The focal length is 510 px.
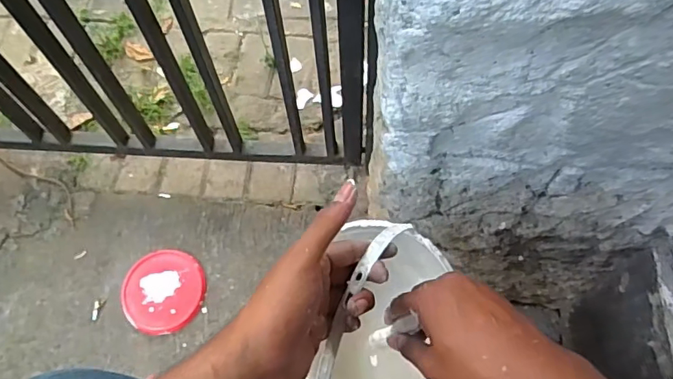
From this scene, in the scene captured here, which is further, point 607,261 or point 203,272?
point 203,272

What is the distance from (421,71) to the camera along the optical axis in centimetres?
47.0

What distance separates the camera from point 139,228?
4.006 feet

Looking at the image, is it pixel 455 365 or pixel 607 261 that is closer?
pixel 455 365

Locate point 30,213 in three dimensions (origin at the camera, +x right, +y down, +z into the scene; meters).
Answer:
(-0.739, 0.059, 1.240)

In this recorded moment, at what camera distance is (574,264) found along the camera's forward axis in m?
0.854

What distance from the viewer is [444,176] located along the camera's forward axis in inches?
25.17

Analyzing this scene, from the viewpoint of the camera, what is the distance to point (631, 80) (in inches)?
17.51

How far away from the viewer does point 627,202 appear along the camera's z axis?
64.8cm

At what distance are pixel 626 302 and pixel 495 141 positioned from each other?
449mm

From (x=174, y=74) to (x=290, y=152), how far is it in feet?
1.005

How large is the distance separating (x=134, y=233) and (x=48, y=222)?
0.711ft

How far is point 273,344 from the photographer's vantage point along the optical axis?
0.308 metres

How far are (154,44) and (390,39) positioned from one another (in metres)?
0.535

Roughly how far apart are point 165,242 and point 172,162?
0.687ft

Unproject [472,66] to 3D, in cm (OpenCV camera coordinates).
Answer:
(12.1, -10.9, 45.6)

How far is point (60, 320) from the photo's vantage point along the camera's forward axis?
1150 mm

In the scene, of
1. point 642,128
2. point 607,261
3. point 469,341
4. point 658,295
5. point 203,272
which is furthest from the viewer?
point 203,272

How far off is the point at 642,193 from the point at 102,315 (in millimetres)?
1066

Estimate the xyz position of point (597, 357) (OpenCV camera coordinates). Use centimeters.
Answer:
(46.7, 30.0, 92.0)

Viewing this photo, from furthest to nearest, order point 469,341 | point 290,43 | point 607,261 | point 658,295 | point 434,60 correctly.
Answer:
point 290,43
point 607,261
point 658,295
point 434,60
point 469,341

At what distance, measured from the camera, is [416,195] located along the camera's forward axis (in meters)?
0.684

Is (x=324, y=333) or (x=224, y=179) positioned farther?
(x=224, y=179)
